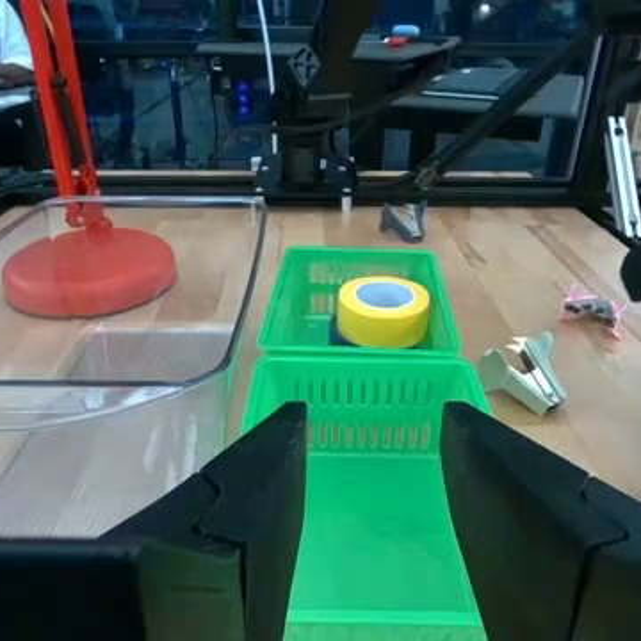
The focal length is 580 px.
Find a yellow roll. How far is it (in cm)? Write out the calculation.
Position in the image: (383, 310)
Edges: (337, 312), (430, 312)
Apparent size = 430 - 337 = 93 px
True size ≈ 6.0 cm
Distance from the camera = focal length × true size / apparent size = 580 × 6.0 / 93 = 37.4 cm
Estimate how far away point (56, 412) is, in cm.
21.2
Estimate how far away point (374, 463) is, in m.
0.328
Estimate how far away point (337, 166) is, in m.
0.735
